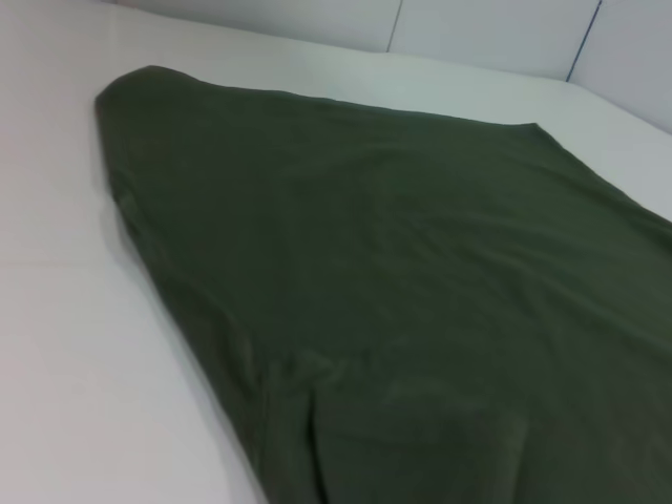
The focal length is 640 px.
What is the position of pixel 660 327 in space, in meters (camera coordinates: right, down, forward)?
(0.221, 0.047, 0.432)

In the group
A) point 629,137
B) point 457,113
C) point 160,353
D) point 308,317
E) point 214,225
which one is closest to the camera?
point 160,353

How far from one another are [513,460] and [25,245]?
0.27m

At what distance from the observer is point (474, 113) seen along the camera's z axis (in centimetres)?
80.5

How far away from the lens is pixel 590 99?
107.3 centimetres

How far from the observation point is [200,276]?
0.34 m

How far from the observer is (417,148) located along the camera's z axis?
62.6 centimetres

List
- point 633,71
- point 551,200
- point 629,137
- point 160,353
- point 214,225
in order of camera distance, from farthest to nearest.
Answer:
point 633,71 → point 629,137 → point 551,200 → point 214,225 → point 160,353

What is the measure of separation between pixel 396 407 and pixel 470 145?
1.449ft

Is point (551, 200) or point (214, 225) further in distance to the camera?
point (551, 200)

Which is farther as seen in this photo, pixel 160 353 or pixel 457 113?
pixel 457 113

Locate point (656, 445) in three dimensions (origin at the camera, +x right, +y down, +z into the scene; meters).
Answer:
(0.164, 0.095, 0.323)

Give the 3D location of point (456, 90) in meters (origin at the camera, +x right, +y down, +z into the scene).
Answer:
(0.175, -0.229, 0.887)

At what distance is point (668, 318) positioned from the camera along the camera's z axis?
44.6 centimetres

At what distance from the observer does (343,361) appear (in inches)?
12.34

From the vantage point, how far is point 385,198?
1.652 ft

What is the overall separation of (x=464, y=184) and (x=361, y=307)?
10.09 inches

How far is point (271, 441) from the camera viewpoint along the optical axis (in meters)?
0.26

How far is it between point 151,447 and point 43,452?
3.8cm

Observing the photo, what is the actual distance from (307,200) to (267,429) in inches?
9.15

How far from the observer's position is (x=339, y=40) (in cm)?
94.0

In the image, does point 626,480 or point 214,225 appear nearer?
point 626,480

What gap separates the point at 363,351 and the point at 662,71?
91.6 cm
